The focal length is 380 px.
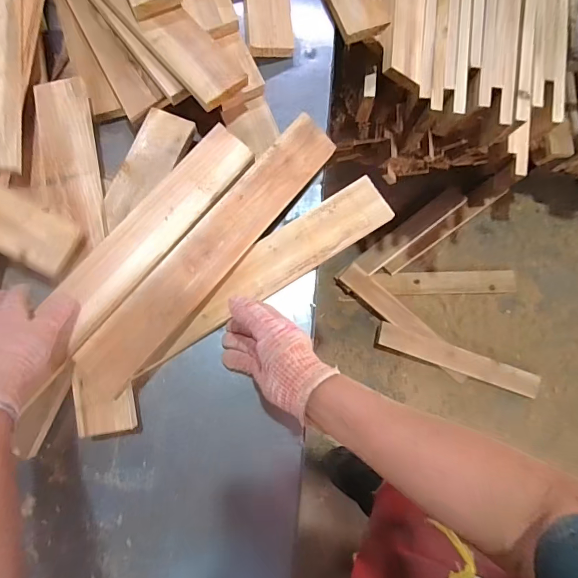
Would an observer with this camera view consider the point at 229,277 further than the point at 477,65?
No

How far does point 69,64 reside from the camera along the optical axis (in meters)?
0.57

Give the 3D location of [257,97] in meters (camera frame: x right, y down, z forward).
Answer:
(-0.049, -0.275, 0.550)

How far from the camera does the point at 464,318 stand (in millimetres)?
1325

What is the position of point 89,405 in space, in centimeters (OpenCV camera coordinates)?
(-24.5, 14.4, 43.9)

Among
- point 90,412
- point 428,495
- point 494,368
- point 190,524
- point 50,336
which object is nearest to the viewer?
point 428,495

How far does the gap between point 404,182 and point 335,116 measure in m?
0.44

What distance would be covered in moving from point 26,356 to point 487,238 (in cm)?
140.9

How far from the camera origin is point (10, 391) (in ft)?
1.07

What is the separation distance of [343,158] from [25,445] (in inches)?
38.94

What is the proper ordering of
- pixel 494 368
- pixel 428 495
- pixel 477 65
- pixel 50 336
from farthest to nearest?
pixel 494 368 → pixel 477 65 → pixel 50 336 → pixel 428 495

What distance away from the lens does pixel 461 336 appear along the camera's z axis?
1316 mm

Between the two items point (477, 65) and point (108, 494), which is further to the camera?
point (477, 65)

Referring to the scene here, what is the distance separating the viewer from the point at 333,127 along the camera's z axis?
1.05m

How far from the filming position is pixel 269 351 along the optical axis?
390 mm

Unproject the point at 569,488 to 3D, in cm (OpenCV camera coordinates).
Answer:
(19.6, 14.2, 29.1)

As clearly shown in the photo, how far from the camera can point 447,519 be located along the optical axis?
327 millimetres

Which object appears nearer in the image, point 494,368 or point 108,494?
point 108,494

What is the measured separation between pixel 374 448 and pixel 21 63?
0.64 m

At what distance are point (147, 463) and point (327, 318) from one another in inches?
34.19

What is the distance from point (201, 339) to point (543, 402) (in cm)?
122.9

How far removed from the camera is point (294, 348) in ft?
1.28

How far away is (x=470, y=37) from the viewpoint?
0.70 metres
